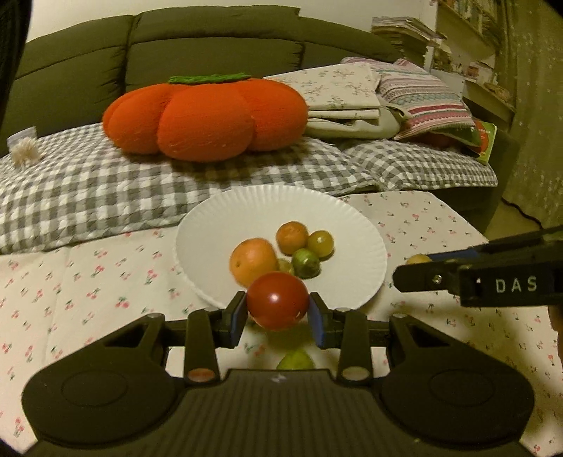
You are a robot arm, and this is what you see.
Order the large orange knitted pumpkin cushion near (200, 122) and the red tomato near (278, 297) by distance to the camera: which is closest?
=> The red tomato.
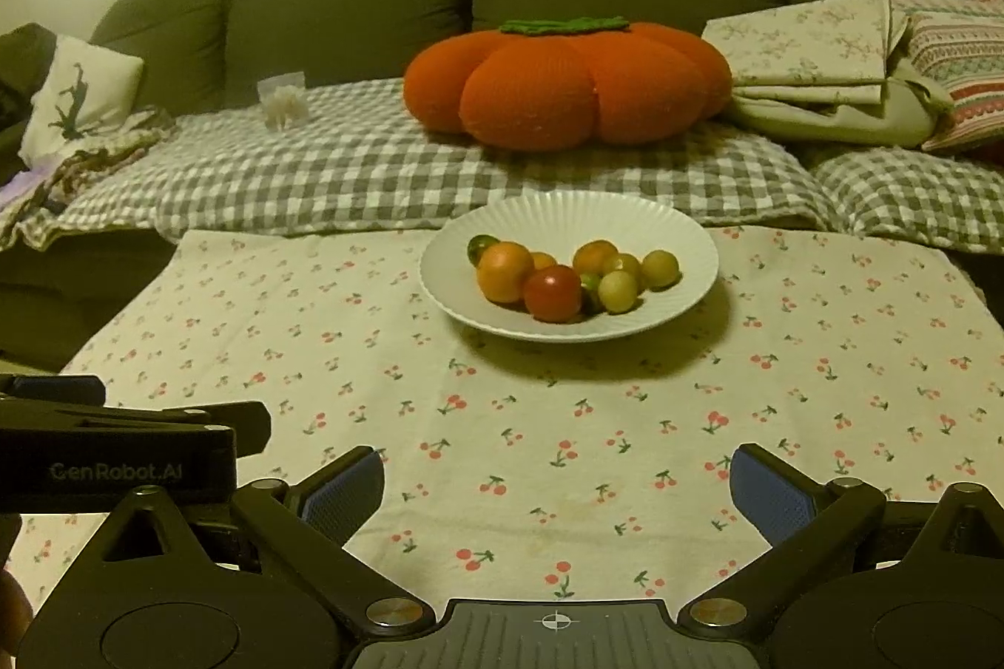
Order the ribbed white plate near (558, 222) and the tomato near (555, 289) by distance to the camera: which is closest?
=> The tomato.
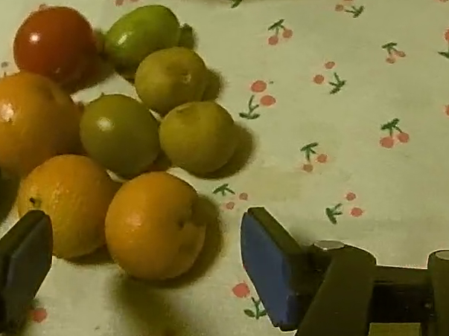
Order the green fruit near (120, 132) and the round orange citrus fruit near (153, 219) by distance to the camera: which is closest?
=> The round orange citrus fruit.
